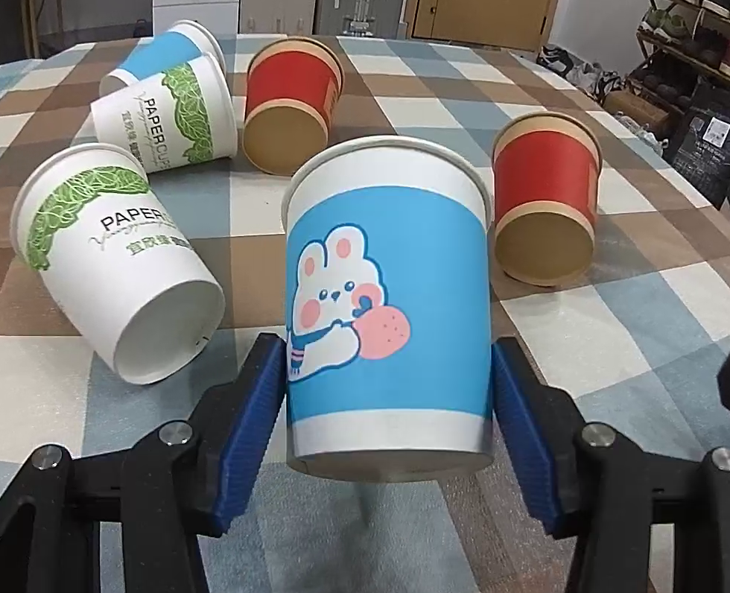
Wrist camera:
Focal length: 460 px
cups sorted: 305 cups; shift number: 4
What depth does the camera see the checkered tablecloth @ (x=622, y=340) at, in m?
0.220 metres
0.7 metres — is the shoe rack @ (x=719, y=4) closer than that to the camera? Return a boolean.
False
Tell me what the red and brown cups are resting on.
The red and brown cups are on a checkered cloth.
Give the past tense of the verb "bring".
Brought
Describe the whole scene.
A black gripper with blue pads holds a blue and white paper cup with a cartoon rabbit on it. Other paper cups, some white and green, some red and brown and one blue and white, are on a checkered cloth. Shoes on a rack and some furniture are visible in the background.
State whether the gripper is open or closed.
The gripper is partly open, with its jaws closed around the sides of a cup.
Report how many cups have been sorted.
305 cups
